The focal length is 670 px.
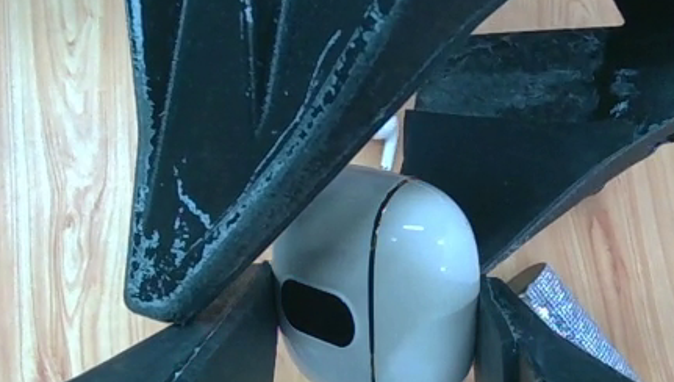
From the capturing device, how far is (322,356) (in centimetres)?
13.2

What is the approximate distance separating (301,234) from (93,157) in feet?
0.760

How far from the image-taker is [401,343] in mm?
123

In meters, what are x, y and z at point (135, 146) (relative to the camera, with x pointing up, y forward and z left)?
(0.021, 0.338, 0.097)

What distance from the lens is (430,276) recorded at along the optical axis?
0.391 feet

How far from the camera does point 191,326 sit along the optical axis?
10.9cm

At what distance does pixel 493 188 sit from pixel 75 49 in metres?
0.256

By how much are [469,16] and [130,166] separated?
10.98 inches

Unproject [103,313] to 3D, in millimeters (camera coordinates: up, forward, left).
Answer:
(-57, 319, 106)

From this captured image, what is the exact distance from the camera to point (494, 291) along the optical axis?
12.4 cm

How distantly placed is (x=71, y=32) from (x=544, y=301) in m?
0.269

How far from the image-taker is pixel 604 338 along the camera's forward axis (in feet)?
1.104

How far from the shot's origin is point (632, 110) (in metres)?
0.140

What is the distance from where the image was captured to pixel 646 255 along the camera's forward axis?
1.276 ft

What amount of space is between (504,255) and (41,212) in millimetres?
244

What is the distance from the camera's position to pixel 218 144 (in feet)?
0.324

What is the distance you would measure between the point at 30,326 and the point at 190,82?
0.816 feet

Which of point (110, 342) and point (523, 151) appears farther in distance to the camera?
point (110, 342)

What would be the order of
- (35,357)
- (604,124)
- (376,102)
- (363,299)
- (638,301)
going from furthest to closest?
(638,301) > (35,357) > (604,124) > (363,299) > (376,102)

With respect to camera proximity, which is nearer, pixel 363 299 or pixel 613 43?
pixel 363 299

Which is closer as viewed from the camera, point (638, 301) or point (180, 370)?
point (180, 370)

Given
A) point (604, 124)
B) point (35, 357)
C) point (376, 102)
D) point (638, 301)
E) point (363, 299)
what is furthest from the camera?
point (638, 301)

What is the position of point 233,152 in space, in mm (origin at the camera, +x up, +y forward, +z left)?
(5, 97, 14)
